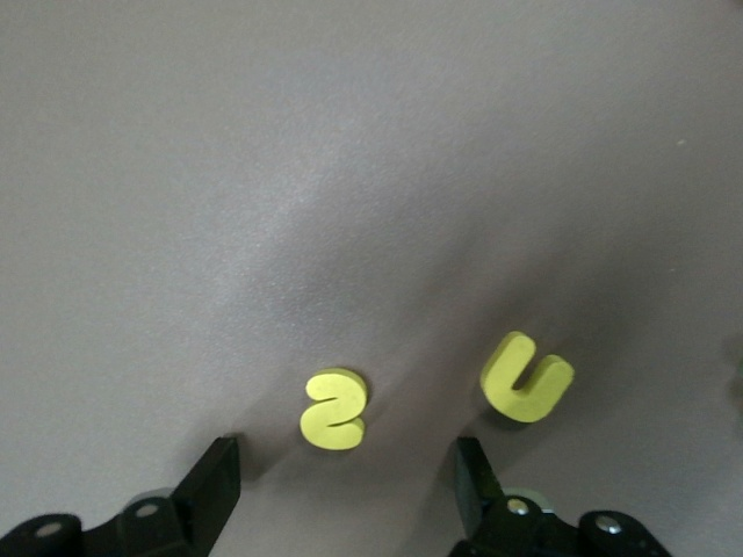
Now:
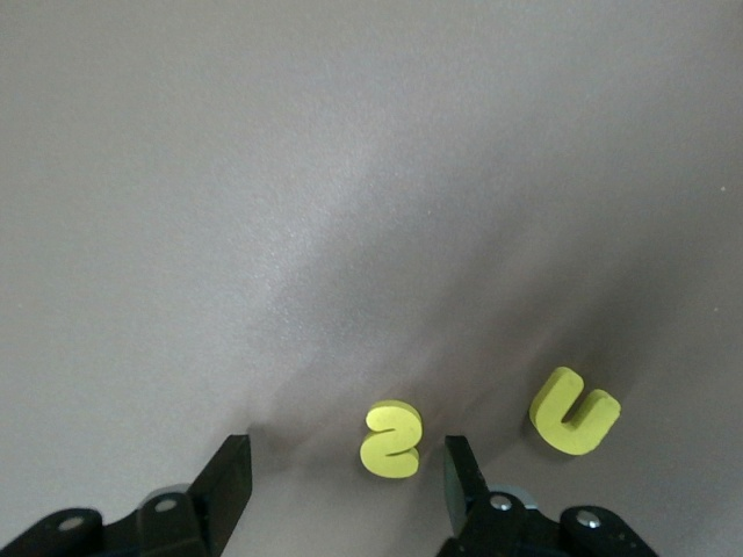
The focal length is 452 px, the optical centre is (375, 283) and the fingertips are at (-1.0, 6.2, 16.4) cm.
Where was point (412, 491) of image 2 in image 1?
[358, 463]
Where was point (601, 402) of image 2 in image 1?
[554, 367]
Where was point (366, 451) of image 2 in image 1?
[306, 422]
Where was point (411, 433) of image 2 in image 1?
[354, 402]
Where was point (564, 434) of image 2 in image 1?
[515, 401]
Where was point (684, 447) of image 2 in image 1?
[638, 412]
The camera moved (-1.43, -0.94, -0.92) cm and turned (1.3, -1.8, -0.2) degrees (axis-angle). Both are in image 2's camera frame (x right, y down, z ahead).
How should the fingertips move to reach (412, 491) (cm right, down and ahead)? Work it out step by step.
Same point in image 1: (358, 463)
Lens distortion: small
Corrected for the turn = (358, 463) rotated by (-1.3, 1.8, 0.2) degrees = (371, 475)
Parallax in x = 371 − 412 = -41 px
Pixels from centre = 371 − 375 = -4 px
Depth = (focal length × move right − pixels from centre × move ahead) / parallax = (452 × (-1.43) − (-4) × (-0.92)) / (-41) = (-646.36 − 3.68) / (-41) = -650.04 / (-41) = 15.9 cm
Right of the camera = (x − centre x) × depth / focal length = (412 − 375) × 15.9 / 452 = 1.3 cm
Down from the camera = (y − centre y) × depth / focal length = (491 − 283) × 15.9 / 452 = 7.3 cm
Offset = (right, down, depth) − fingertips = (1.3, 7.3, 15.9) − (-1.0, 6.2, 16.4) = (2.3, 1.1, -0.5) cm
Between the fingers? maybe
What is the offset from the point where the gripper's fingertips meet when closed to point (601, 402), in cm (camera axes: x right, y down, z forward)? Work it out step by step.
Same point in image 1: (554, 367)
Lens distortion: small
Corrected for the turn = (554, 367) rotated by (-1.3, 1.8, 0.2) degrees = (571, 379)
Parallax in x = 571 − 601 = -30 px
Pixels from centre = 571 − 375 = 196 px
Depth = (focal length × move right − pixels from centre × move ahead) / parallax = (452 × (-1.43) − 196 × (-0.92)) / (-30) = (-646.36 − (-180.32)) / (-30) = -466.04 / (-30) = 15.5 cm
Right of the camera ≈ 7.9 cm
Down from the camera ≈ 4.1 cm
Offset = (right, down, depth) − fingertips = (7.9, 4.1, 15.5) − (-1.0, 6.2, 16.4) = (8.9, -2.1, -0.9) cm
Between the fingers? no
